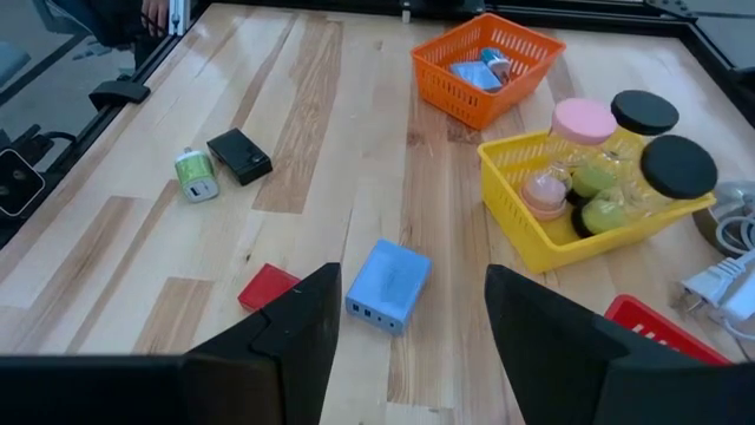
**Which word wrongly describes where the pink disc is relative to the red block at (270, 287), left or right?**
left

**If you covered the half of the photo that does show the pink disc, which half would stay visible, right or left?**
left

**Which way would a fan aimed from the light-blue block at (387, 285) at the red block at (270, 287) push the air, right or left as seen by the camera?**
left

